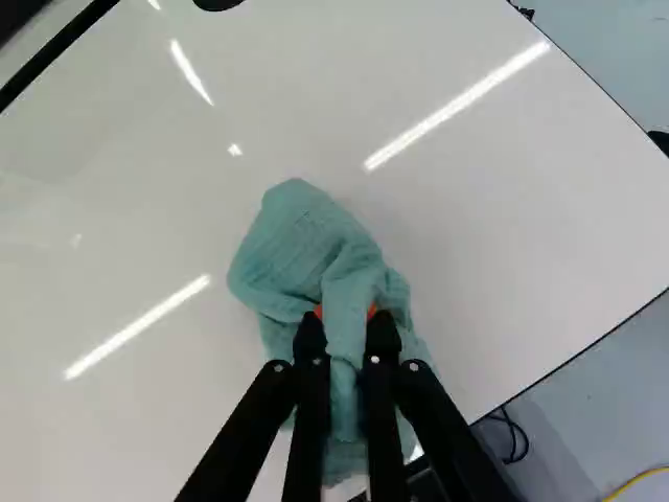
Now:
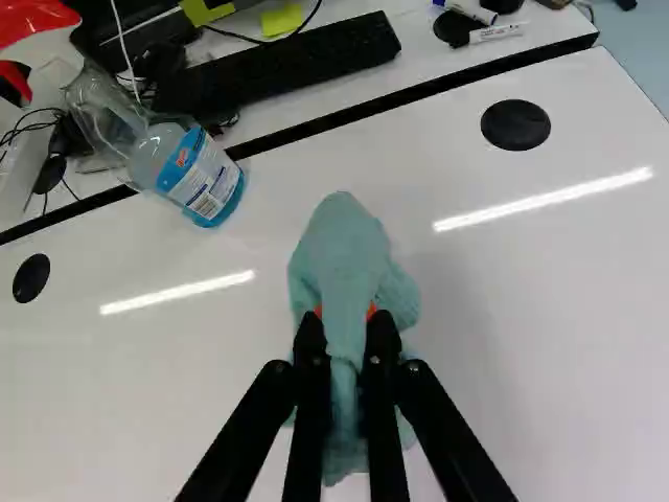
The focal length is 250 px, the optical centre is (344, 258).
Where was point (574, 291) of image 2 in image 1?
[309, 147]
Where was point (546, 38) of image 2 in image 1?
out of view
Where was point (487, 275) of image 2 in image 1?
[220, 166]
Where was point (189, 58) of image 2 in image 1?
out of view
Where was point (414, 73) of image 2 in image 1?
out of view
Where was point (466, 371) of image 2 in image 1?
[217, 281]
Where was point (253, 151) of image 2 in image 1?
out of view
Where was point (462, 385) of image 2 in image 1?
[216, 298]
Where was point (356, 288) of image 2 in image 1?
moved
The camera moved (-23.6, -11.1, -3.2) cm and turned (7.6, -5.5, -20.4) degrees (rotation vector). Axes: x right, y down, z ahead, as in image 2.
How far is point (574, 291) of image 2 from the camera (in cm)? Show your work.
In image 1: (309, 147)
Lens distortion: small
With the camera's turn undone = (309, 147) rotated by (-7.6, 5.5, 20.4) degrees = (367, 183)
Parallax in x = 367 - 574 = -207 px
Pixels from centre = 367 - 344 = 23 px
Depth = (focal length * move right - pixels from centre * move ahead) / parallax = (250 * (-23.6) - 23 * (-3.2)) / (-207) = (-5900 - (-73.6)) / (-207) = -5826.4 / (-207) = 28.1 cm
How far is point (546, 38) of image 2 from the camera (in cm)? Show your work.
In image 1: out of view, so can't triangulate
Depth: about 37.8 cm
